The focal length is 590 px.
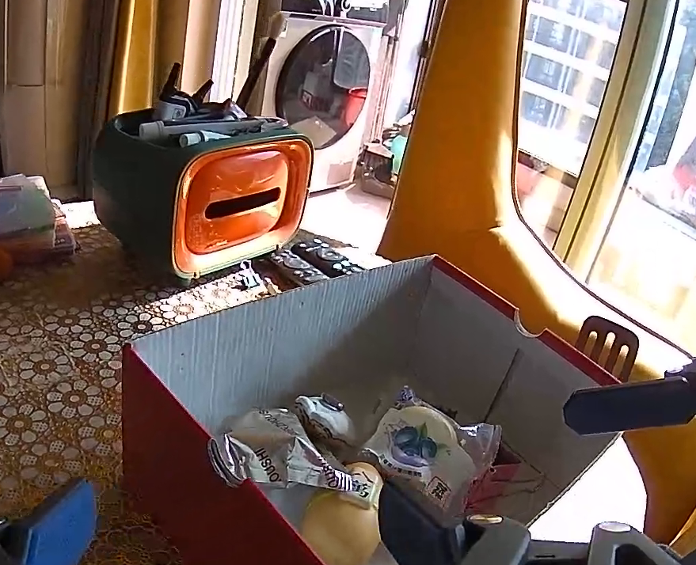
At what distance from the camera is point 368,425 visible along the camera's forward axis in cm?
45.1

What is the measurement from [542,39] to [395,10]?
2.483 ft

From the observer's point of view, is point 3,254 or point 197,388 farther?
point 3,254

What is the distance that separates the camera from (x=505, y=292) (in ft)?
2.698

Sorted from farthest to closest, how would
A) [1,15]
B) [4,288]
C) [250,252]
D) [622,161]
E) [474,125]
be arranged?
[1,15]
[622,161]
[474,125]
[250,252]
[4,288]

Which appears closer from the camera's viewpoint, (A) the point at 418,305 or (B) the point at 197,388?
(B) the point at 197,388

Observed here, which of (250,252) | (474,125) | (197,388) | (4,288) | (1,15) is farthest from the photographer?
(1,15)

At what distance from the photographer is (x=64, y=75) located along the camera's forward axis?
5.057 ft

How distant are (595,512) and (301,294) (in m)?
0.296

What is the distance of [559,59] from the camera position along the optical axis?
98.43 inches

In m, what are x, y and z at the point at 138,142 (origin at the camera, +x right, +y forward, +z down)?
(-0.186, 0.509, -0.132)

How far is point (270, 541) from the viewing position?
23.7cm

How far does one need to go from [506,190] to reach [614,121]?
45.9cm

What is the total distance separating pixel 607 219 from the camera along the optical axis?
1.173 meters

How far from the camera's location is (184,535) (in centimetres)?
30.2

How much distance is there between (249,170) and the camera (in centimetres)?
56.3

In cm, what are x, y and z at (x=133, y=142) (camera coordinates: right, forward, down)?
(-19.4, 51.4, -13.4)

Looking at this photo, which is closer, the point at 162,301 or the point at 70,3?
the point at 162,301

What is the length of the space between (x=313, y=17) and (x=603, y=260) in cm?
123.8

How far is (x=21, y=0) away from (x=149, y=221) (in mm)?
1373

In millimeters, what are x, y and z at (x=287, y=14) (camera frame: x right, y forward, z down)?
(-163, 1761, -862)

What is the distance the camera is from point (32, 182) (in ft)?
1.963

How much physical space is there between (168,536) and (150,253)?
0.294m
